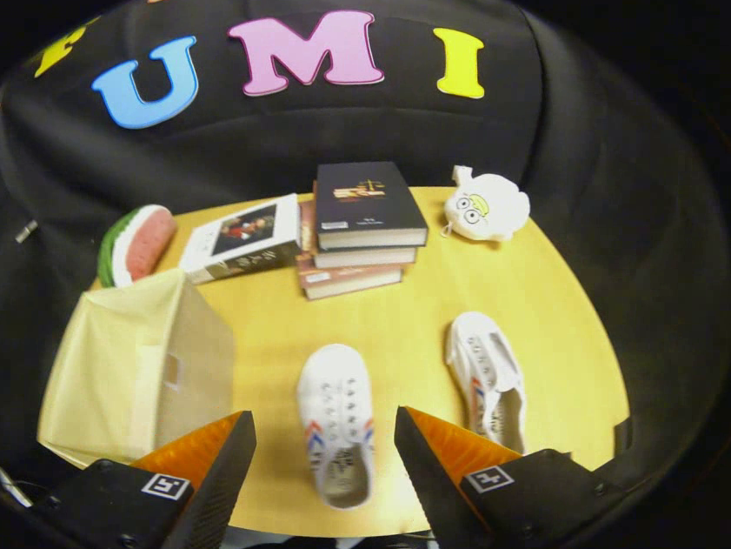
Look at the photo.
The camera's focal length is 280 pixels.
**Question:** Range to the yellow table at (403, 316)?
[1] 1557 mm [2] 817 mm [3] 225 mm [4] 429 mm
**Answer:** [4] 429 mm

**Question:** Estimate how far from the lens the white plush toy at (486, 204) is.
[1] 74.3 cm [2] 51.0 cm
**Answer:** [2] 51.0 cm

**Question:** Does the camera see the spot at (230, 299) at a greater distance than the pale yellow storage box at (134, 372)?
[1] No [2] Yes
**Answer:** [2] Yes

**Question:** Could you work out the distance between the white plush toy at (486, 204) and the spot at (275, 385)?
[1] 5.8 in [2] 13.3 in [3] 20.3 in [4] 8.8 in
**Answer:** [3] 20.3 in

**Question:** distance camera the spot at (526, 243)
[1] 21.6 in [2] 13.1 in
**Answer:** [1] 21.6 in

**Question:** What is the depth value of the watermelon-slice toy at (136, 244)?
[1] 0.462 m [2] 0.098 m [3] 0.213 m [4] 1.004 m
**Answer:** [1] 0.462 m

